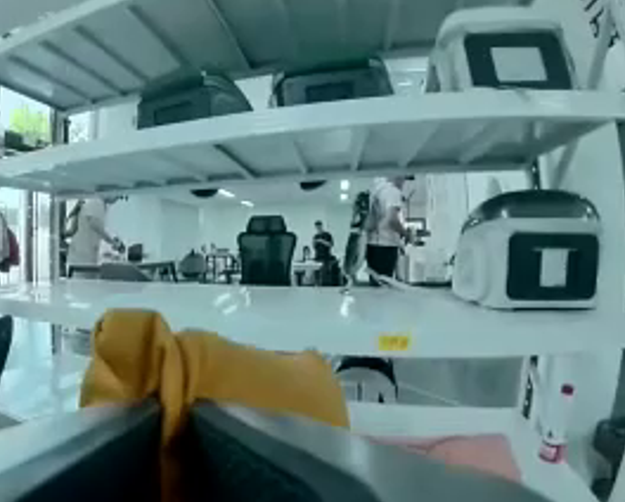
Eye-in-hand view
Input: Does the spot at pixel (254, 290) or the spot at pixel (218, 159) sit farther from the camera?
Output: the spot at pixel (254, 290)
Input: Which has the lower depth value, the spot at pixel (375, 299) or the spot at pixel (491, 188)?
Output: the spot at pixel (375, 299)
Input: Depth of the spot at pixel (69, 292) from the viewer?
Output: 967 mm
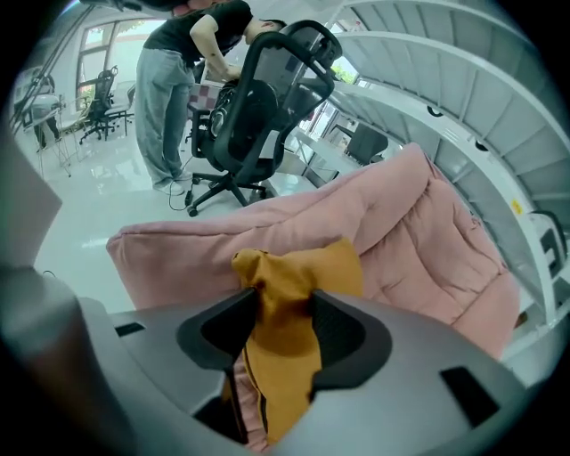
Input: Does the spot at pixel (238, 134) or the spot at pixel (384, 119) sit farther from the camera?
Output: the spot at pixel (384, 119)
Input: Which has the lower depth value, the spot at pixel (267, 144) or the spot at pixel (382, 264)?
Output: the spot at pixel (382, 264)
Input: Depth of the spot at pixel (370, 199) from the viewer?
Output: 249 mm
